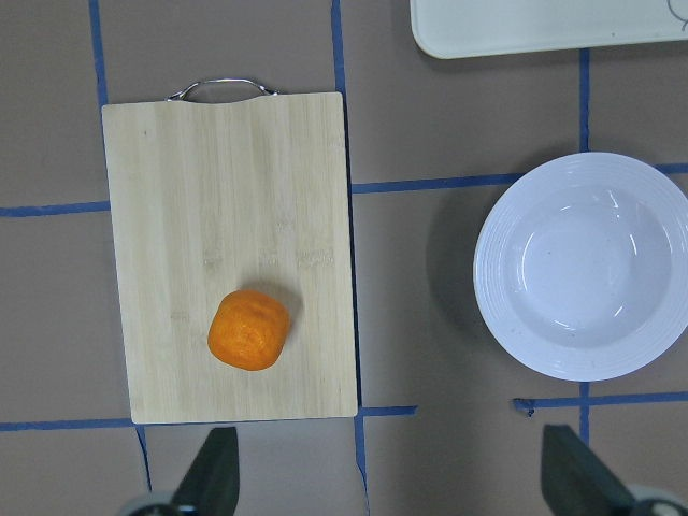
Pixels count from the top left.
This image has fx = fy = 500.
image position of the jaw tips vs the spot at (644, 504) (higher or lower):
Higher
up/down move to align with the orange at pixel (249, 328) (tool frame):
3.7 cm down
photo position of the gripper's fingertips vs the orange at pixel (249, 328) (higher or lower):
Lower
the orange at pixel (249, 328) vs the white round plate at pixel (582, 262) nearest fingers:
The orange
